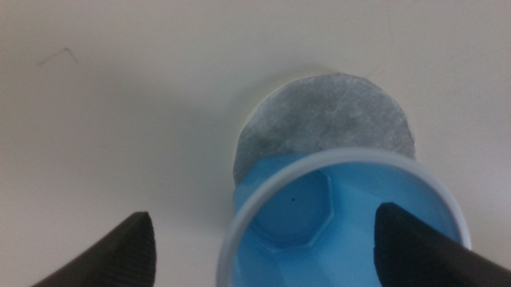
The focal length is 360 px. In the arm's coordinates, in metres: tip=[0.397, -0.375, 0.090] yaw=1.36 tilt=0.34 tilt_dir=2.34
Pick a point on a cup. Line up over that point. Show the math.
Cup: at (320, 231)
Spot straight below the gripper: (240, 195)
Gap right in the image ~ 0.043 m
Gap up in the image ~ -0.023 m
Image right, in the arm's axes = (cos(yaw), sin(yaw)) = (cos(1.36), sin(1.36)) = (0.209, 0.978)
Image up, in the arm's axes = (-sin(yaw), cos(yaw)) = (-0.978, 0.209)
Move = gap right * image right + gap up * image up = 0.043 * (0.209, 0.978) + (-0.023) * (-0.978, 0.209) = (0.031, 0.037) m
Target = tip + move = (0.397, -0.375) + (0.031, 0.037) = (0.428, -0.338) m
Distance to move = sqrt(0.031**2 + 0.037**2) = 0.048 m
Already lined up (within 0.02 m)? 0.048 >= 0.02, so no
